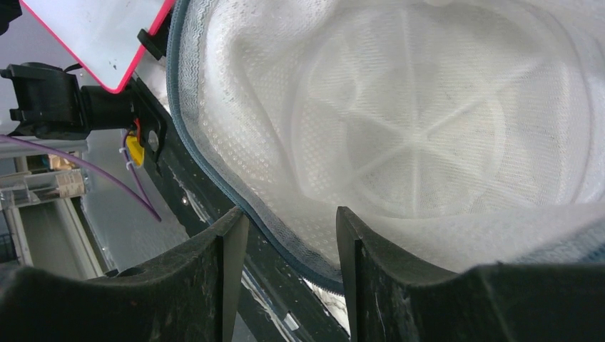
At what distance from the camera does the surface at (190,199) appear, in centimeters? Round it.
39 cm.
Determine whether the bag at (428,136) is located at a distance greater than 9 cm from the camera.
Yep.
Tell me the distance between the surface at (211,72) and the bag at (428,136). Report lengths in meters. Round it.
0.12 m.
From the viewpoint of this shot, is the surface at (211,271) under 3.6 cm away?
Nope.
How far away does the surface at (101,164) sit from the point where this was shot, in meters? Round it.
0.67 m.
